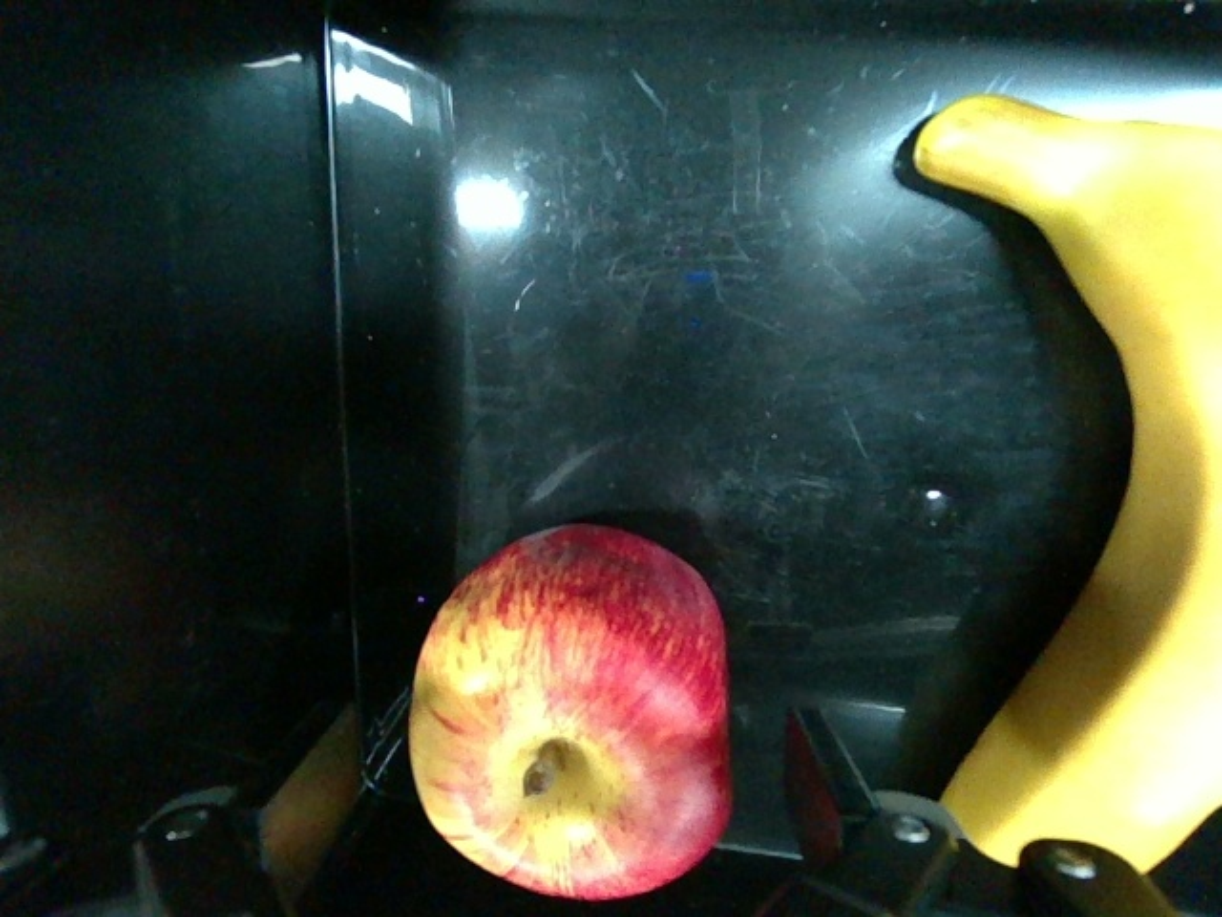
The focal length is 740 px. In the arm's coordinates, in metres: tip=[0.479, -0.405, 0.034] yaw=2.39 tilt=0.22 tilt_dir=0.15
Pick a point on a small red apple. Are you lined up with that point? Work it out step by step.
Small red apple: at (573, 711)
Spot straight below the gripper: (570, 746)
Offset right in the image ≈ 0.006 m
Offset up in the image ≈ 0.027 m
Image right, in the arm's axes = (cos(yaw), sin(yaw)) = (cos(2.39), sin(2.39)) = (-0.731, 0.683)
Image up, in the arm's axes = (-sin(yaw), cos(yaw)) = (-0.683, -0.731)
Move = offset right × image right + offset up × image up = 0.006 × (-0.731, 0.683) + 0.027 × (-0.683, -0.731) = (-0.023, -0.016) m
New position = tip + move = (0.479, -0.405) + (-0.023, -0.016) = (0.456, -0.421) m
Distance to move = √((-0.023)² + (-0.016)²) = 0.028 m
Lined up (within 0.02 m)? 0.028 ≥ 0.02, so no
